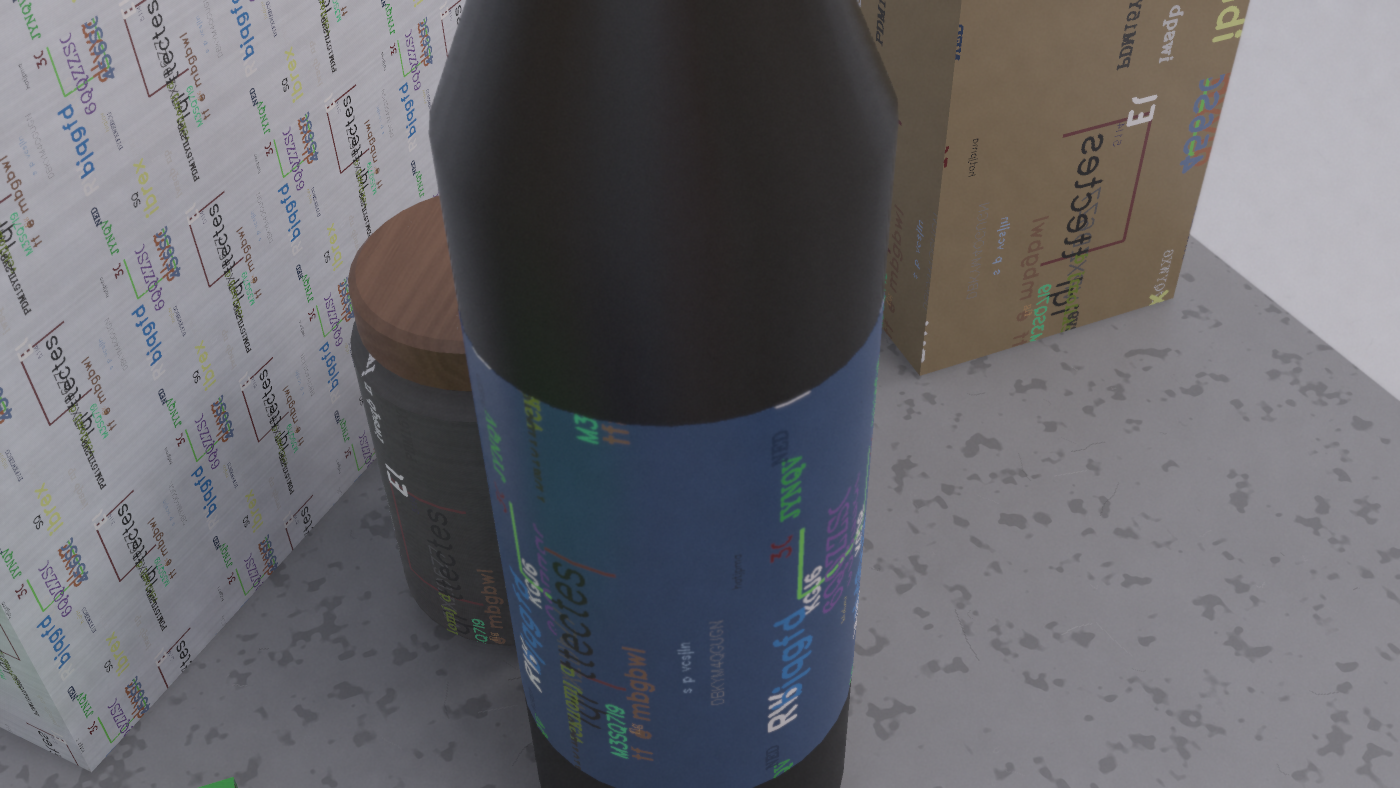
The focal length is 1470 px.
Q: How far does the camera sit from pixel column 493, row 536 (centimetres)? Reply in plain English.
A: Estimated at 35.3 cm.
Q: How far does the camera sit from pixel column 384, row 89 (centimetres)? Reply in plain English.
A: Estimated at 39.1 cm.
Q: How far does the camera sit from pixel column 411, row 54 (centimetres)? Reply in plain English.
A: Estimated at 39.7 cm.
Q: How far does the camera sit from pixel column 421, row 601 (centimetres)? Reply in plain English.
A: Estimated at 38.9 cm.
